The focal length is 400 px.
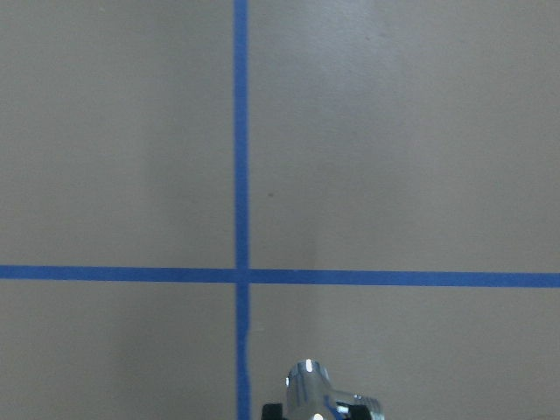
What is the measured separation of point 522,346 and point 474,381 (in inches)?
1.59

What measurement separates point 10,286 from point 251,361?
7.14 inches

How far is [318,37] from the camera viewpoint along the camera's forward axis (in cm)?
28.4

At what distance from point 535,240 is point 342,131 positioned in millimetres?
152

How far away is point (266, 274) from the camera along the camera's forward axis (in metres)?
0.283

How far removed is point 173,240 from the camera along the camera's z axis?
28.5 cm

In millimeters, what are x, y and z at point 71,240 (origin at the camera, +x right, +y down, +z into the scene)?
(-149, 23, 288)

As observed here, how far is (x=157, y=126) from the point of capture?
0.287m

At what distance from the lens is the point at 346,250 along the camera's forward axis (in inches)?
11.06

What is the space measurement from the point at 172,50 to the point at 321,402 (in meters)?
0.247

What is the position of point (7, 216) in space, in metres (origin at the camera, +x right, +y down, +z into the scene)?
(-0.196, 0.006, 0.290)

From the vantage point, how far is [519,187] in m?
0.278

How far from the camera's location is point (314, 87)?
0.284 meters

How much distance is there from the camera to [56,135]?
289mm

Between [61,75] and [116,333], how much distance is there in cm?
18.9

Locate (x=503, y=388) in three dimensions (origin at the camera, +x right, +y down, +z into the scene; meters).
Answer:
(0.153, 0.123, 0.275)

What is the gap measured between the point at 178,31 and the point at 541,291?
1.022ft

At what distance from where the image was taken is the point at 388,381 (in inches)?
10.95
